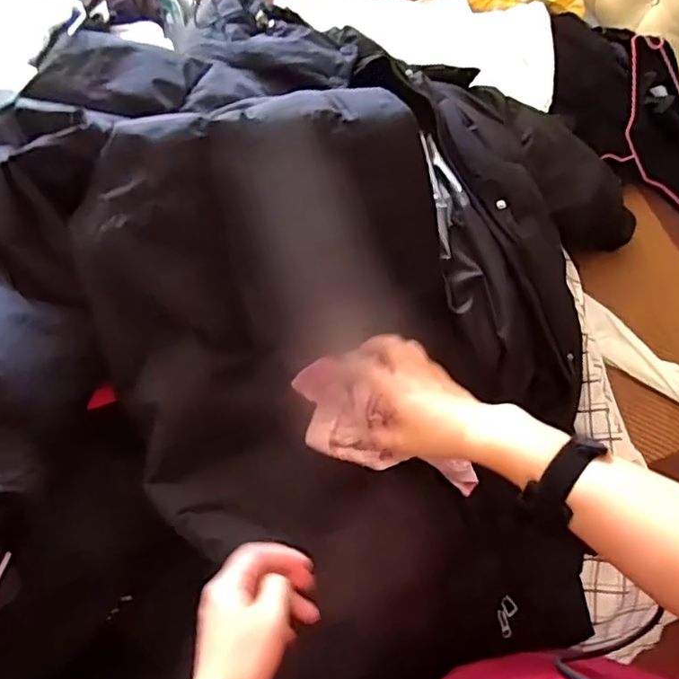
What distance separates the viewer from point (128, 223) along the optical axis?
0.500 meters

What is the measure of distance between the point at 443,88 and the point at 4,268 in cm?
51.3

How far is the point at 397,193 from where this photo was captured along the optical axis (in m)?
0.547

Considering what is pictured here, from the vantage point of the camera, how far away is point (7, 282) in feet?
1.716

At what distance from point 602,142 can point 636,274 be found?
23.0cm

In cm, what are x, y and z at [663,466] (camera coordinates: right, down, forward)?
(58.1, 22.8, 102.2)

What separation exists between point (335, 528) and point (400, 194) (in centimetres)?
33.1

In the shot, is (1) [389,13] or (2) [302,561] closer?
(2) [302,561]

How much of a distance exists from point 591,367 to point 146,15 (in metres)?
0.967

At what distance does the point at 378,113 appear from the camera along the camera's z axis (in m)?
0.521

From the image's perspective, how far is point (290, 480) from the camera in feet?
1.904

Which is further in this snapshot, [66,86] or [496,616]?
[496,616]

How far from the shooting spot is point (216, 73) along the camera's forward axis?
2.103ft

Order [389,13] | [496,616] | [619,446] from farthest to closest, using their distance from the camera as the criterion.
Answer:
[389,13]
[619,446]
[496,616]

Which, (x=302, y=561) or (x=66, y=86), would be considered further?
(x=66, y=86)

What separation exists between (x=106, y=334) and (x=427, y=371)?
11.16 inches

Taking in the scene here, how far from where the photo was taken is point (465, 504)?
0.646m

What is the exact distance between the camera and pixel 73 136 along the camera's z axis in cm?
51.4

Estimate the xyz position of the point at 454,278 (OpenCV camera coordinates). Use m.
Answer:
(0.125, -0.065, 0.632)

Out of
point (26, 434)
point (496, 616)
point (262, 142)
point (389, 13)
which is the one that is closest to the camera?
point (26, 434)

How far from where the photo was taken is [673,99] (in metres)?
0.971

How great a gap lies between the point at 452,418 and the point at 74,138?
39.3 centimetres

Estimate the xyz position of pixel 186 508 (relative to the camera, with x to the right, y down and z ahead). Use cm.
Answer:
(-12.6, 14.1, 49.2)
